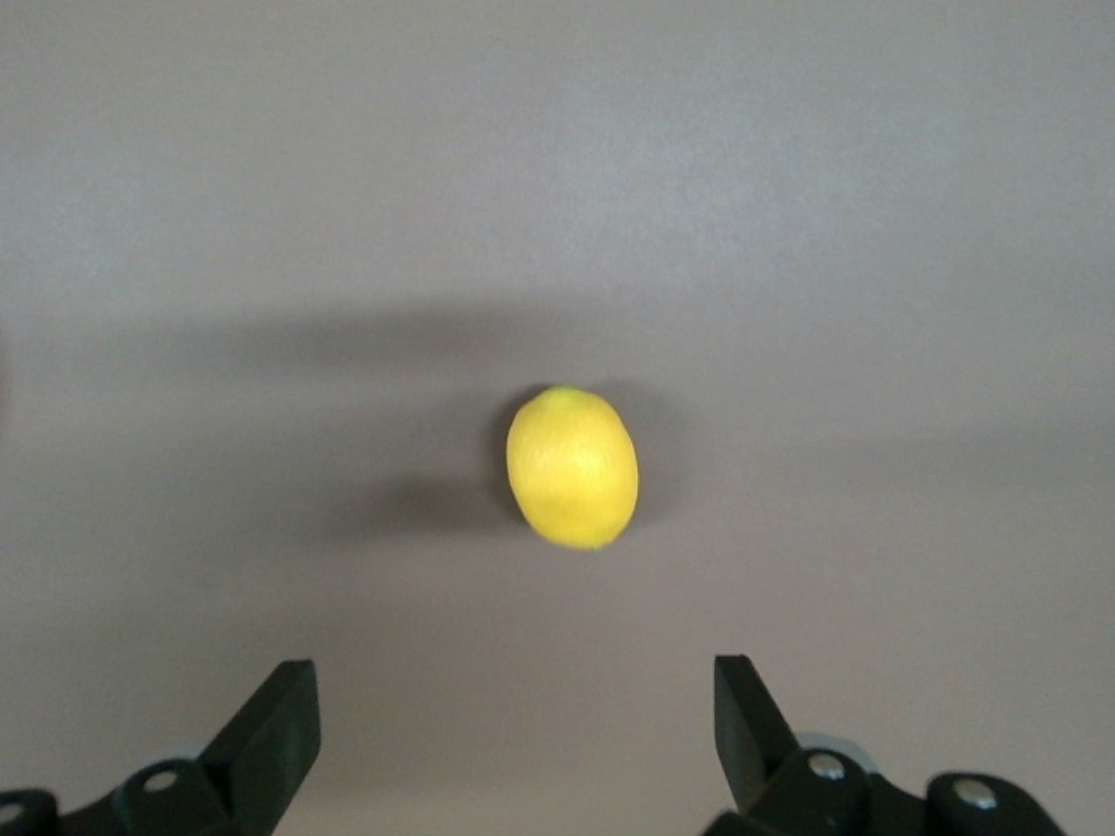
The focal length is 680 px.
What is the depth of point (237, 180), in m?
0.34
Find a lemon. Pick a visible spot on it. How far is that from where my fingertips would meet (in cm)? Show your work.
Where the fingertips would meet: at (517, 666), depth ≈ 16.4 cm
Lemon: at (570, 451), depth ≈ 30.5 cm
Forward = object depth - fingertip depth = 30.5 - 16.4 = 14.1 cm
Right of the fingertips ≈ 1.5 cm
Down from the fingertips ≈ -4.6 cm
Straight-line distance = √(forward² + right² + down²) = √(14.1² + 1.5² + (-4.6)²) = 14.9 cm
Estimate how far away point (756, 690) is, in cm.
13.0
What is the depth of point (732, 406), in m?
0.36
